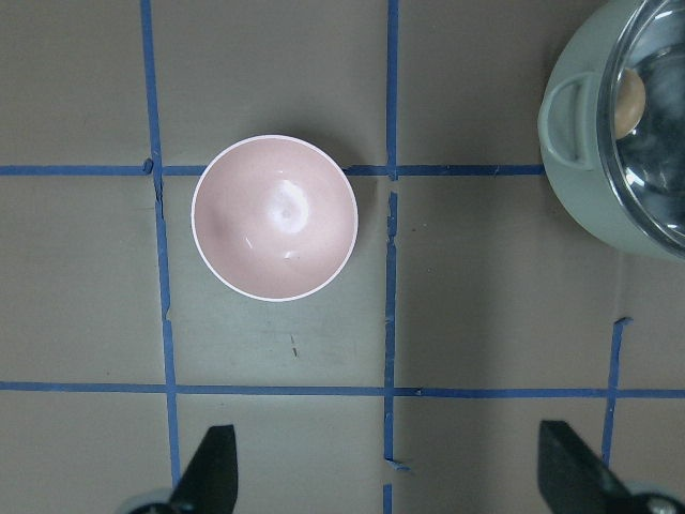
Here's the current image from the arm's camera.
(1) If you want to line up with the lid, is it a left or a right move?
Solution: right
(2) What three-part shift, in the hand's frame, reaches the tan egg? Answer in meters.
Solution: right by 0.222 metres / up by 0.158 metres / forward by 0.270 metres
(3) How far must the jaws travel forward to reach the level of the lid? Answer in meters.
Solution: about 0.299 metres
